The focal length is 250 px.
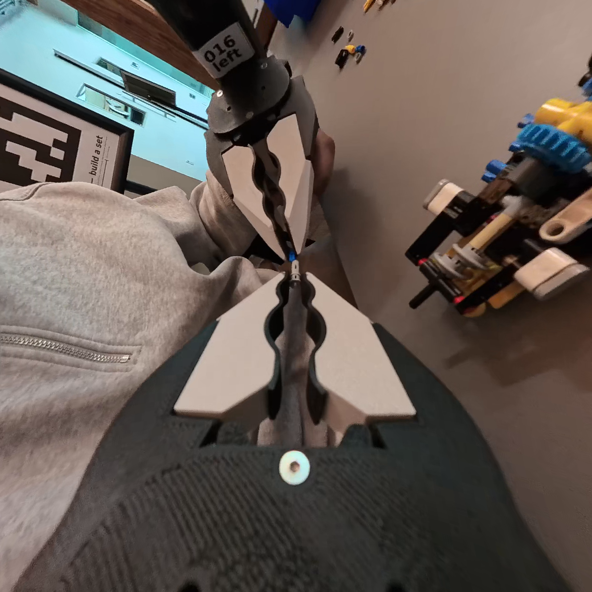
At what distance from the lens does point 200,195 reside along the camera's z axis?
0.41 m

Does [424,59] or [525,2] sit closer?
[525,2]

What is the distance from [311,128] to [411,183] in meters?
0.08

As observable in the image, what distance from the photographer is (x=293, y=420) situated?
23.1 centimetres

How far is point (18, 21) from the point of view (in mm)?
3429

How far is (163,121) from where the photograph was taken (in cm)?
411.8

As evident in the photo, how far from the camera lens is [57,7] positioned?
385.7 centimetres

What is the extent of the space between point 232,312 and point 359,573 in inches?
3.13

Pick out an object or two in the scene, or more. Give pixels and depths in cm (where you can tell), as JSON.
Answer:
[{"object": "small light-grey pin", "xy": [294, 270]}, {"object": "framed marker board", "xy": [47, 153], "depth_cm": 49.2}, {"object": "table", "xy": [448, 112], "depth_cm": 16.9}]

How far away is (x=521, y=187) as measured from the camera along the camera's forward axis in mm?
87

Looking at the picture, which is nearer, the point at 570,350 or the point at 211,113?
the point at 570,350

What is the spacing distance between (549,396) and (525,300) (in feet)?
0.14

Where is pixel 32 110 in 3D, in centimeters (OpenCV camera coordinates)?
(-50.5, -35.5, 47.6)

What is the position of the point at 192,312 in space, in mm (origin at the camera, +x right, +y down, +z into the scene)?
(-96, 16, 231)

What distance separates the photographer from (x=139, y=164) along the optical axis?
11.000ft

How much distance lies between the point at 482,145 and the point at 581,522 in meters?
0.18

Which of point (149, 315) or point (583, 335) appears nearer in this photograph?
point (583, 335)

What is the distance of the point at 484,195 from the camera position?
10.7 cm
